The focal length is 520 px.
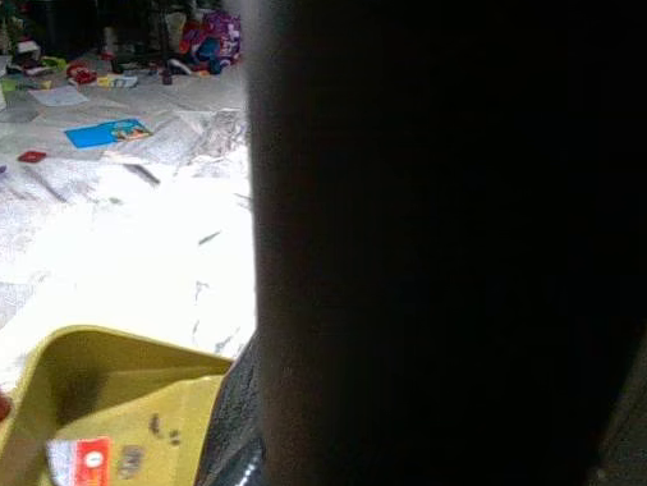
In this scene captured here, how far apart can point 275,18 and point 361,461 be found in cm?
5.9

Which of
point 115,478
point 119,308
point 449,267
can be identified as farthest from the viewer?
point 119,308

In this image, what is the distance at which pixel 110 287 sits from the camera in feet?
4.158

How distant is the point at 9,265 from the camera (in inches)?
51.65

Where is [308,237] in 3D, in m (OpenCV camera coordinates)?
(-0.002, -0.001, 0.066)

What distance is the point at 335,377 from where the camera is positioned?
0.070m

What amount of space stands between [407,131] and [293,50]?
0.017 meters

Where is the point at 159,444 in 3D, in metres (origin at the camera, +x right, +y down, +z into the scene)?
(-0.197, 0.241, 0.614)

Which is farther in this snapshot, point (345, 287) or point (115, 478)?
point (115, 478)

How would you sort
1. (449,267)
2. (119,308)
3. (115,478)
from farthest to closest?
(119,308)
(115,478)
(449,267)

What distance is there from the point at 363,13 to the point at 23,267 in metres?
1.468

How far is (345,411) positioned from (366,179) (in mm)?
32

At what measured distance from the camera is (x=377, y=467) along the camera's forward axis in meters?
0.071

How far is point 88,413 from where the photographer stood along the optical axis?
602 millimetres

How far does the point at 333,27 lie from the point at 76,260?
1440mm

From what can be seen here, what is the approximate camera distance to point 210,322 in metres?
1.185

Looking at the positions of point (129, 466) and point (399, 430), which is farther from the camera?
point (129, 466)

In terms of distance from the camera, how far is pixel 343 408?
0.070m

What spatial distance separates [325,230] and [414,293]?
0.014 meters

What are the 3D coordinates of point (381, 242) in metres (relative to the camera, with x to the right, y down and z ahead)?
(0.007, 0.000, 0.063)

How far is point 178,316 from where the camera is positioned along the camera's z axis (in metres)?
1.198

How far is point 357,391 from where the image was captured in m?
0.069

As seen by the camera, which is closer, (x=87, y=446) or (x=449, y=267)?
(x=449, y=267)
